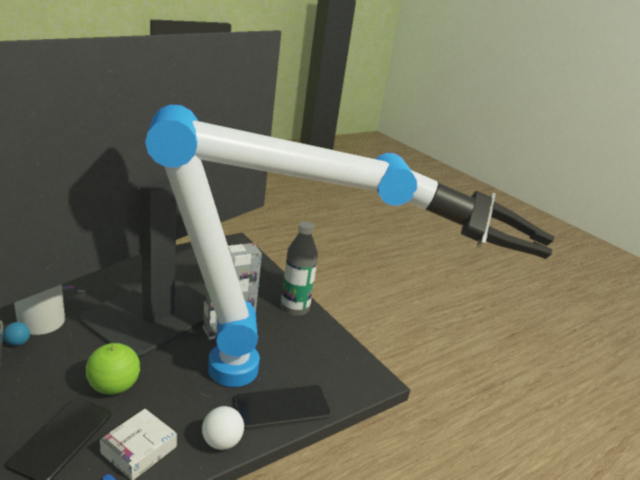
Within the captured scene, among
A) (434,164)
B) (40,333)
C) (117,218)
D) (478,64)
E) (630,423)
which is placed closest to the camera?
(117,218)

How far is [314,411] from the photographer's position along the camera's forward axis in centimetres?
90.9

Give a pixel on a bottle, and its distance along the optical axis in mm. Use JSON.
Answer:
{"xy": [299, 272], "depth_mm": 1098}

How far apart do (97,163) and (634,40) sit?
10.127ft

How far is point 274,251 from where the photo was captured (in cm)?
266.3

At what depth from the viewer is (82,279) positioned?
1.155 m

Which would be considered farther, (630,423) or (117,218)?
(630,423)

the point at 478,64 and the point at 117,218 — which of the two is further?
the point at 478,64

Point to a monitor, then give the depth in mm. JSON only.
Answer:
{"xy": [106, 172], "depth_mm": 866}

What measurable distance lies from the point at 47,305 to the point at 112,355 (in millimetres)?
198

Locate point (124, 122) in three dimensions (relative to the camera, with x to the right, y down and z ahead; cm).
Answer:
(-29.9, -18.0, 85.7)

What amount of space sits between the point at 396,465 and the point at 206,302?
3.071ft

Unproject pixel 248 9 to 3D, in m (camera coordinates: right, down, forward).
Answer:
(-0.446, -1.438, 3.496)

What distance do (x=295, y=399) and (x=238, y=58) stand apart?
601 millimetres

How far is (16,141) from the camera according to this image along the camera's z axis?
0.734m

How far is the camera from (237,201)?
115.1 centimetres

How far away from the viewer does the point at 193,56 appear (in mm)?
915

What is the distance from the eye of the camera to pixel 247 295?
1.034m

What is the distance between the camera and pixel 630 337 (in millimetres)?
2433
